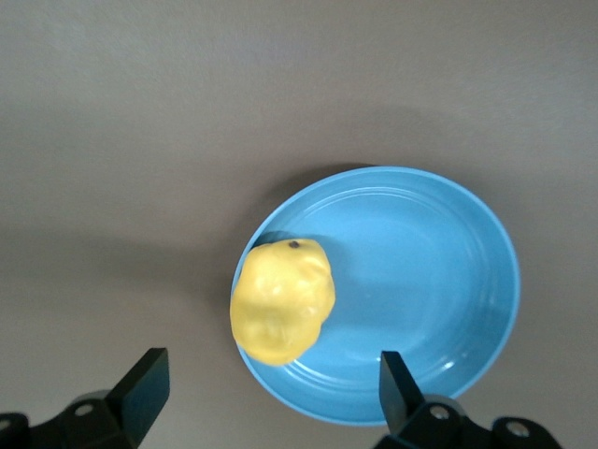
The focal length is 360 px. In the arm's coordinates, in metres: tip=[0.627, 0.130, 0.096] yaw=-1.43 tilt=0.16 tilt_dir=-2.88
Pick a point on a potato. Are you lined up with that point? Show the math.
Potato: pixel (283, 301)
Going straight down, the gripper lands at: (279, 314)
Error right in the image ≈ 0.003 m
Error up in the image ≈ 0.007 m
Image right, in the arm's axes = (cos(yaw), sin(yaw)) = (cos(-1.43), sin(-1.43)) = (0.140, -0.990)
Image up, in the arm's axes = (-sin(yaw), cos(yaw)) = (0.990, 0.140)
Move = error right × image right + error up × image up = 0.003 × (0.140, -0.990) + 0.007 × (0.990, 0.140) = (0.007, -0.002) m
Goal = tip + move = (0.627, 0.130) + (0.007, -0.002) = (0.634, 0.128) m
Length of the move = √(0.007² + (-0.002)²) = 0.007 m
Lined up (within 0.02 m)? 0.007 < 0.02, so yes
